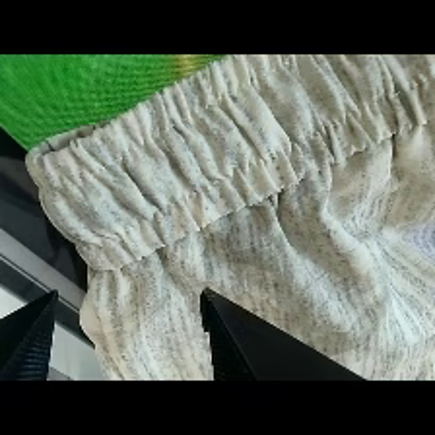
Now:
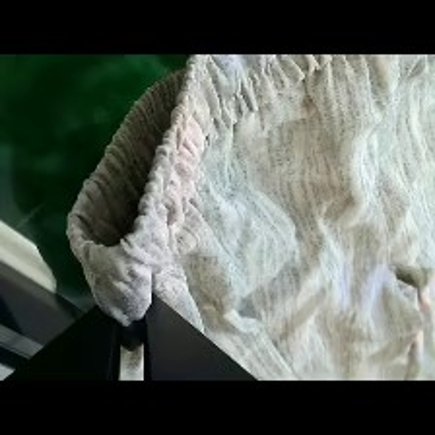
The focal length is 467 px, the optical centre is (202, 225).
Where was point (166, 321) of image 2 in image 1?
on the gripper
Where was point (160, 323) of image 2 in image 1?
on the gripper
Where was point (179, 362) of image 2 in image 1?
on the gripper
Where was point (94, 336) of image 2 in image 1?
on the gripper
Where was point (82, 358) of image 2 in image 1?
on the gripper
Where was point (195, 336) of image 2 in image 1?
on the gripper
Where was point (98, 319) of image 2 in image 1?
on the gripper
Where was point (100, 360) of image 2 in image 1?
on the gripper
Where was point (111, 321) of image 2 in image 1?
on the gripper
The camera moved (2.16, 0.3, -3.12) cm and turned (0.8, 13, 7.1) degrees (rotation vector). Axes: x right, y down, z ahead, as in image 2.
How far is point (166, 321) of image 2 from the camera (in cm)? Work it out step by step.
In image 1: it moves with the camera, so can't triangulate
Depth by eye ~ 13.1 cm
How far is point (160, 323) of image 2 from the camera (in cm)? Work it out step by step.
In image 1: it moves with the camera, so can't triangulate
Depth by eye ~ 13.0 cm
